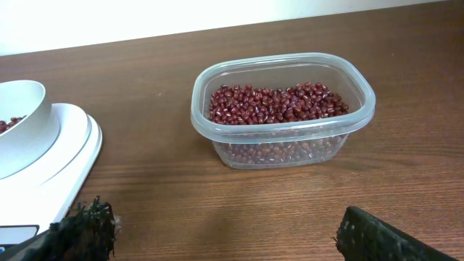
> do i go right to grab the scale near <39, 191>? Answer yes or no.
no
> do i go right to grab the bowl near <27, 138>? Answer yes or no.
no
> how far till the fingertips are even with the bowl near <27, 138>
11.9 cm
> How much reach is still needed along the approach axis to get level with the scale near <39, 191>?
10.8 cm
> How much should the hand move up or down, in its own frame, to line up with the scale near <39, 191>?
7.6 cm down
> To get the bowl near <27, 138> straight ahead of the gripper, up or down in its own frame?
down
